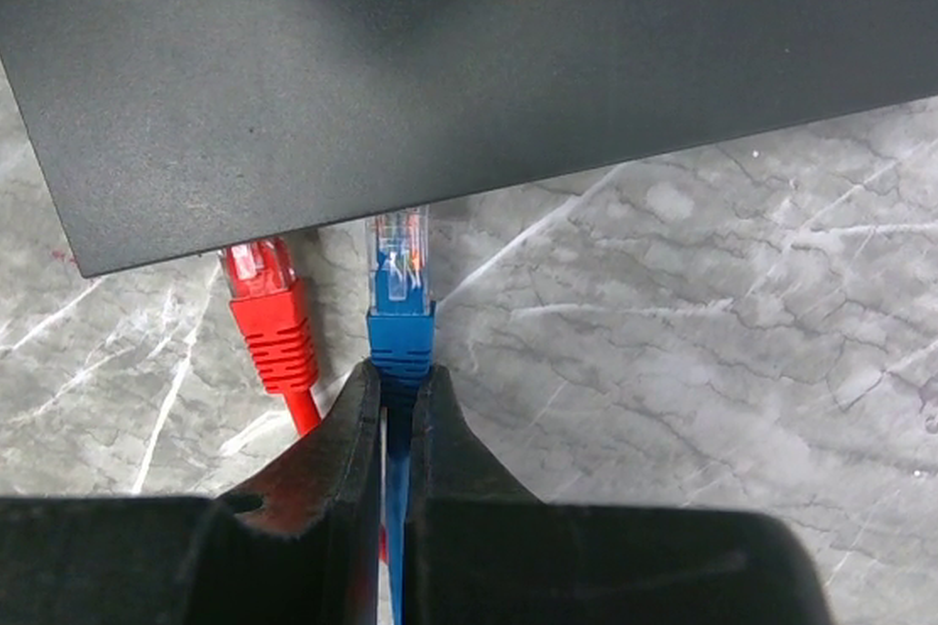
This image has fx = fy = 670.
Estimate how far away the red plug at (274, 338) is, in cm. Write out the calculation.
Actual size ~ 1.3 cm
Edges: (247, 344), (309, 332)
Apparent size = sqrt((309 - 247)**2 + (344 - 332)**2) = 63 px
Distance = focal length * actual size / apparent size = 670 * 1.3 / 63 = 13.8 cm
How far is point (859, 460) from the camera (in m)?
0.152
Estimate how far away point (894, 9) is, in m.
0.103
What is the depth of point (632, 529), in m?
0.033
